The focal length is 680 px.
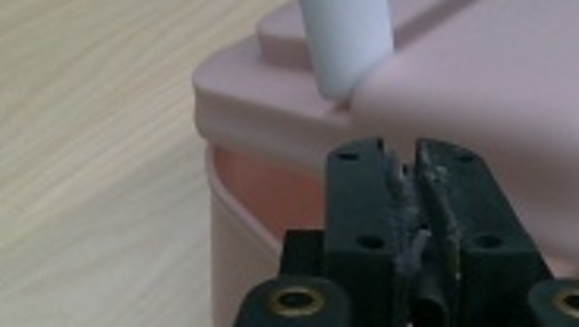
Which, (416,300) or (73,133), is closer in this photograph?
(416,300)

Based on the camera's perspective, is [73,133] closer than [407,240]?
No

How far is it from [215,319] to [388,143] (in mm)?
143

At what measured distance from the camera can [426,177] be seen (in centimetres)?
9.8

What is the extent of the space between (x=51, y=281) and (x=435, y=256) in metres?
0.27

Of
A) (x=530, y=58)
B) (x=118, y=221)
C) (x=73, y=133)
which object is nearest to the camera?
(x=530, y=58)

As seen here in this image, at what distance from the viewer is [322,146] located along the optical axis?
0.18 metres

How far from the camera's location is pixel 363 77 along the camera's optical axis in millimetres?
176

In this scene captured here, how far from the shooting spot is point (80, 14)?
1.425ft

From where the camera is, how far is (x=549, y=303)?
0.07 meters

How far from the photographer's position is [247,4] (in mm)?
460

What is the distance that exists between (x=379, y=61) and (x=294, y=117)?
29 millimetres

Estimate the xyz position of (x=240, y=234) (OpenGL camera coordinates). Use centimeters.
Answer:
(-1.5, -2.2, -21.4)

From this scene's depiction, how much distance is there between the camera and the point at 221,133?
0.692 ft

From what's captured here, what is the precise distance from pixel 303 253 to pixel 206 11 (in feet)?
1.25

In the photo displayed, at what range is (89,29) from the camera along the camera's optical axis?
42.6cm

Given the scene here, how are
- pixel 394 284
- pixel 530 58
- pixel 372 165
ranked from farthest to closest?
1. pixel 530 58
2. pixel 372 165
3. pixel 394 284

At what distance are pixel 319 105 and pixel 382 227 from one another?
0.350 ft

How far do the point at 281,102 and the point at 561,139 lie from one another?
79 mm

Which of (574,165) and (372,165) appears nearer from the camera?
(372,165)

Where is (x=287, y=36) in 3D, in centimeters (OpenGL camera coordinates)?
(0.0, 3.9, -20.8)

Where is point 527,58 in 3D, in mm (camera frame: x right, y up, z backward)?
(59, 26, -164)

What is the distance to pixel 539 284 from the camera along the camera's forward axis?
2.80 inches
